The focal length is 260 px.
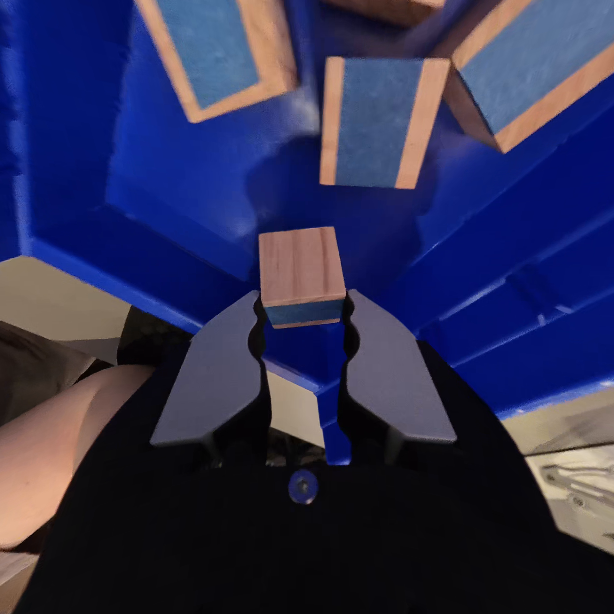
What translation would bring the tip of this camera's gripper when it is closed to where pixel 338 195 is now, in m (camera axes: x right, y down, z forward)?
(0.019, -0.058, 0.002)

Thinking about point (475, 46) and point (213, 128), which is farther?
point (213, 128)

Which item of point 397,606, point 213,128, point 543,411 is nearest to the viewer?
point 397,606

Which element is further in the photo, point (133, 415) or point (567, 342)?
point (567, 342)

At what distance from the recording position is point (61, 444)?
21.3 centimetres

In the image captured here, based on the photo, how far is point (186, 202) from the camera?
0.161 meters

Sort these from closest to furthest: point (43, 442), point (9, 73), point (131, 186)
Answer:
point (9, 73) → point (131, 186) → point (43, 442)

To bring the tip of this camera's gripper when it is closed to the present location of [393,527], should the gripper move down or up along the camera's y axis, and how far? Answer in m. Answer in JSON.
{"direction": "down", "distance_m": 0.044}

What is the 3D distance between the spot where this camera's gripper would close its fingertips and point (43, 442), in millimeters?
257

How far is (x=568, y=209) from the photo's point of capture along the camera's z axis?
108 mm

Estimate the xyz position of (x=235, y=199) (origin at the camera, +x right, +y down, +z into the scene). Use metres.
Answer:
(-0.043, -0.065, 0.156)

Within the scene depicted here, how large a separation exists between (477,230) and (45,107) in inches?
7.96

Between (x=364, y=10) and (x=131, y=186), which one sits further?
(x=131, y=186)

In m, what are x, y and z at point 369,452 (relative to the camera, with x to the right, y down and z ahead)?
(0.014, 0.033, 0.059)

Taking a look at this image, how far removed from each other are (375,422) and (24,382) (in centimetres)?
47.2

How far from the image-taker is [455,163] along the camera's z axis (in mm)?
131

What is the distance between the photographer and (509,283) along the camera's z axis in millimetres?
115

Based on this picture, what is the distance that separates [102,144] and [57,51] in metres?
0.046

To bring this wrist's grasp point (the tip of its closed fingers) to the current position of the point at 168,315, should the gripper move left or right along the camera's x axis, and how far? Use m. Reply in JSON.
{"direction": "left", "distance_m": 0.084}

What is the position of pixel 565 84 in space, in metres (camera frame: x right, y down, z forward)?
(0.080, -0.069, 0.080)

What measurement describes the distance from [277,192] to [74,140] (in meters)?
0.096

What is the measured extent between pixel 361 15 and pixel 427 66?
4.7 centimetres

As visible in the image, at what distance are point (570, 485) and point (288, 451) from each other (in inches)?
59.10

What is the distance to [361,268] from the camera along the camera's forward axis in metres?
0.178

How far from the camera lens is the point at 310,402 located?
317mm

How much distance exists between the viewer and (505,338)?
0.354ft

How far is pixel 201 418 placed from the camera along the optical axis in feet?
0.220
